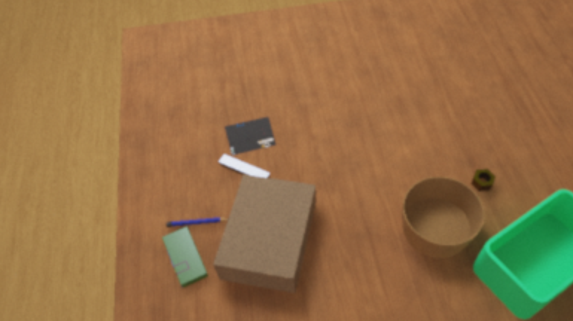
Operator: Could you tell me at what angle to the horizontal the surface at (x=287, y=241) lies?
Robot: 0 deg
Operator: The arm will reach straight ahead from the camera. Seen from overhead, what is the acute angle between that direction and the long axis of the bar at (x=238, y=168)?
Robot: 57 deg
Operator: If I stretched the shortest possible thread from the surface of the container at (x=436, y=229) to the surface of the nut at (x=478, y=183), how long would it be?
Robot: 0.048 meters
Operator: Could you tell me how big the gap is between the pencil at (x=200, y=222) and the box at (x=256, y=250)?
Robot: 0.013 meters
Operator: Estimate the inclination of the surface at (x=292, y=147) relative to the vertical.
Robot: 90 deg
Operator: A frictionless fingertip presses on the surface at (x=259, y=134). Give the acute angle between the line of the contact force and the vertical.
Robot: 26 deg
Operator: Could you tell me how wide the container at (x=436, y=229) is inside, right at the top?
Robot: 0.115 meters
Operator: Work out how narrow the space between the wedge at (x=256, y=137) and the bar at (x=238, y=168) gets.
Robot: 0.011 meters
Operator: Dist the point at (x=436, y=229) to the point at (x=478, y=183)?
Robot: 0.110 meters
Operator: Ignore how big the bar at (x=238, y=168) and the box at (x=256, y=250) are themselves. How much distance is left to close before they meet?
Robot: 0.019 meters
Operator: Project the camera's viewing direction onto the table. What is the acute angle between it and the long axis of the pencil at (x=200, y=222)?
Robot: 89 deg
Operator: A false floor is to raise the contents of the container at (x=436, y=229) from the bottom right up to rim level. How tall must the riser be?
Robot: 0.050 meters
